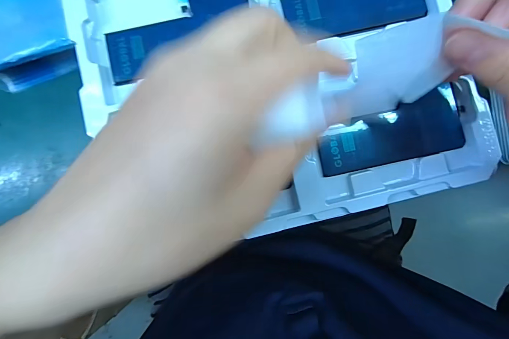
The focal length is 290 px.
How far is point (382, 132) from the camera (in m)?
0.210
